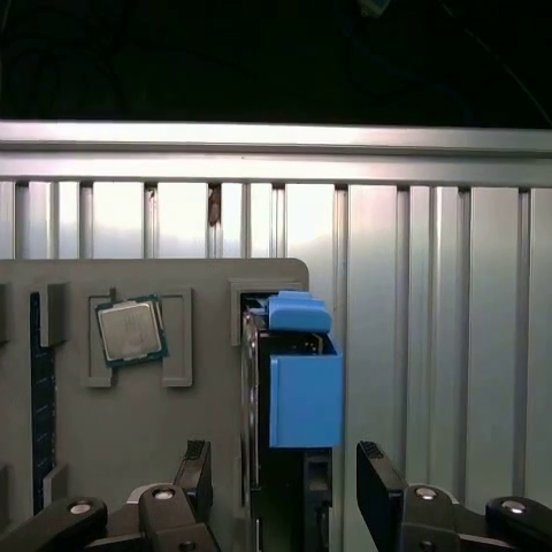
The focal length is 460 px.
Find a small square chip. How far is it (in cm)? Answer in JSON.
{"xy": [130, 324], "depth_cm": 26.4}
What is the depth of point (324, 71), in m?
1.059
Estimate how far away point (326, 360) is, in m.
0.128
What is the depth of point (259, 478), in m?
0.132
